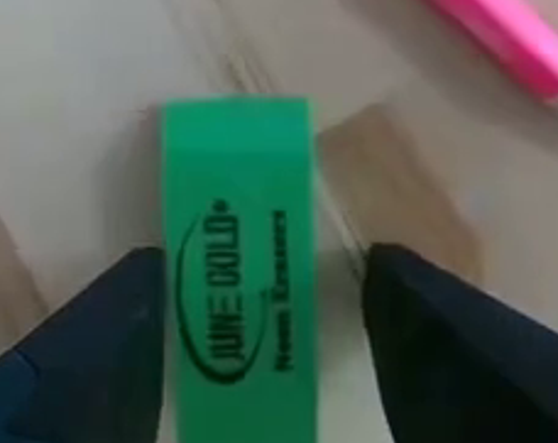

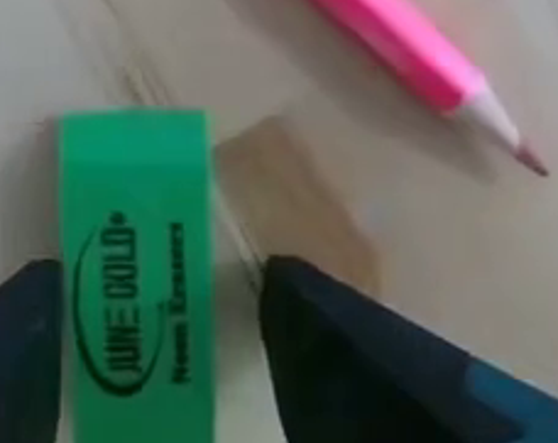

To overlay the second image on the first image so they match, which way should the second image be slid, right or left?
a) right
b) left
a) right

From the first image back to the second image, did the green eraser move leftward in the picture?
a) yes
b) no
a) yes

